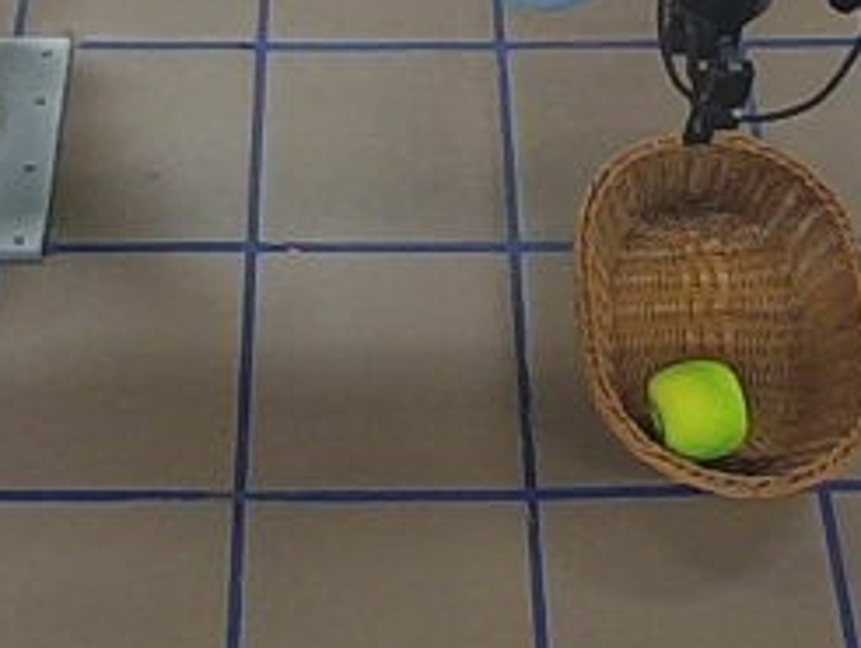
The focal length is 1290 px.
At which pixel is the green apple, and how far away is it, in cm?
(698, 408), 100.0 cm
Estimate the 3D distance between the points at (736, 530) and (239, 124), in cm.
59.5
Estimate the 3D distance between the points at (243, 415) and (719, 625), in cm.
42.2
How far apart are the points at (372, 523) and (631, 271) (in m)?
0.33
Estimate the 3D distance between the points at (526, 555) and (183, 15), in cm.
65.7
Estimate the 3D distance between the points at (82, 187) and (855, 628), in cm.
77.6
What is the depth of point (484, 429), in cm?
109.3
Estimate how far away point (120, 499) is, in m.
1.06
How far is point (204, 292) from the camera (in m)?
1.16
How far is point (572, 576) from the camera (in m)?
1.03
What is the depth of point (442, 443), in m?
1.09
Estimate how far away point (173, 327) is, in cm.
114.5
